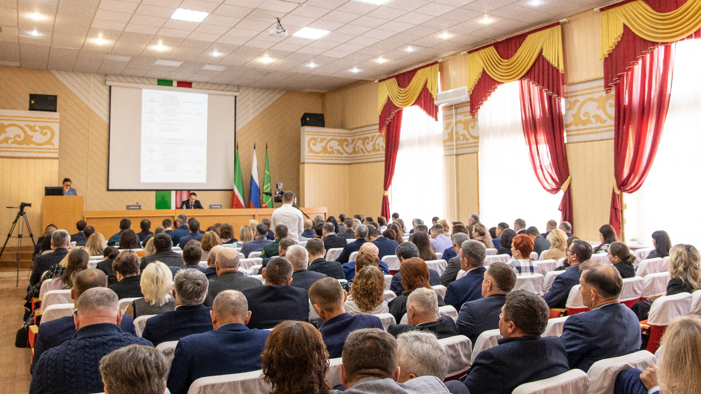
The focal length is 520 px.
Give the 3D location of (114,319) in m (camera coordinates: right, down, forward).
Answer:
(-1.08, 0.56, 2.42)

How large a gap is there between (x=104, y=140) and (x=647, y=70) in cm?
1134

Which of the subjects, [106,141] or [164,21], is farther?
[106,141]

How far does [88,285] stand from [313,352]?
6.74 feet

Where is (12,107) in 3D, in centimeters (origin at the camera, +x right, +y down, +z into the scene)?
(-740, -197, 1172)

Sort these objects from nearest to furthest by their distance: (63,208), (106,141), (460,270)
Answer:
(460,270), (63,208), (106,141)

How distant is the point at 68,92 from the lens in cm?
1227

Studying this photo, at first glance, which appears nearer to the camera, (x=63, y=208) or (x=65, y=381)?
(x=65, y=381)

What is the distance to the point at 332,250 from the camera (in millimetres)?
6444

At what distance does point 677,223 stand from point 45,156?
39.1 ft

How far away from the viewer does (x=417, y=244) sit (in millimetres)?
5305

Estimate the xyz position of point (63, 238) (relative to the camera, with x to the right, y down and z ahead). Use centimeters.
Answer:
(-298, 43, 554)

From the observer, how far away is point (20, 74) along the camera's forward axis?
38.8 ft

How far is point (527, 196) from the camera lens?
31.5ft

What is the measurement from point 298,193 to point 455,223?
328 inches

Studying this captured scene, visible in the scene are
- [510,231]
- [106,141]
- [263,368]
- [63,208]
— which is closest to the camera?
[263,368]

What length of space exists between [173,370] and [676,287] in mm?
3404

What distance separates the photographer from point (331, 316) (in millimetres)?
2716

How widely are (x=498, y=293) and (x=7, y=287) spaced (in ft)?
28.0

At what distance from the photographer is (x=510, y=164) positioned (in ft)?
32.5

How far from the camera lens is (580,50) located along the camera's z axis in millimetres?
8552

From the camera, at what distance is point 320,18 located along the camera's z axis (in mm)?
8710

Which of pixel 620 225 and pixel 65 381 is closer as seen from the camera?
pixel 65 381
